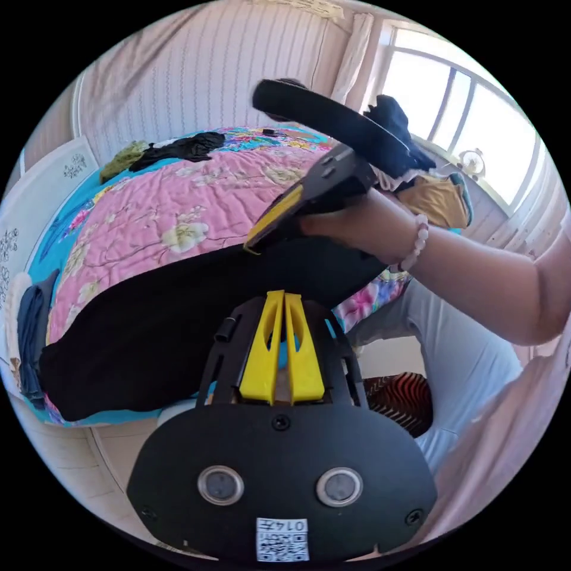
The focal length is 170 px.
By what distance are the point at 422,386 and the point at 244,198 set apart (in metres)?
0.736

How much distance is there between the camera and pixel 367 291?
0.406 meters

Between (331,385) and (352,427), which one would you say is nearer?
(352,427)

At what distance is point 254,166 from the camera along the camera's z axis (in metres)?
0.630

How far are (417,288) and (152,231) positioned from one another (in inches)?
31.09

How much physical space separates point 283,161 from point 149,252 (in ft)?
2.468

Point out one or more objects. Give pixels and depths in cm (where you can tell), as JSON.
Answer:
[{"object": "pants", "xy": [148, 333]}, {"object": "bed", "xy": [179, 195], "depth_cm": 44.7}]

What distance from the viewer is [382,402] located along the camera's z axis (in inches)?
12.49

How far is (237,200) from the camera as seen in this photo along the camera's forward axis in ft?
1.524

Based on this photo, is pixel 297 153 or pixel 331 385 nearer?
pixel 331 385

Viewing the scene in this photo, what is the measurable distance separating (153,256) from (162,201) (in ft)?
0.900

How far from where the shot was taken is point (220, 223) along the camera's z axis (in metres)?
0.385

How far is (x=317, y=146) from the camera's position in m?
1.103

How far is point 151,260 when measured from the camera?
0.302m

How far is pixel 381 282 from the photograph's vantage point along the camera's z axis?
0.429 metres

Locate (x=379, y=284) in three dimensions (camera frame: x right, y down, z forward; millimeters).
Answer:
(255, -22, 425)

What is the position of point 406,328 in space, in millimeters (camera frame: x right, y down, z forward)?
(437, 132, 515)

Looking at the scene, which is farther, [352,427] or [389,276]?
[389,276]
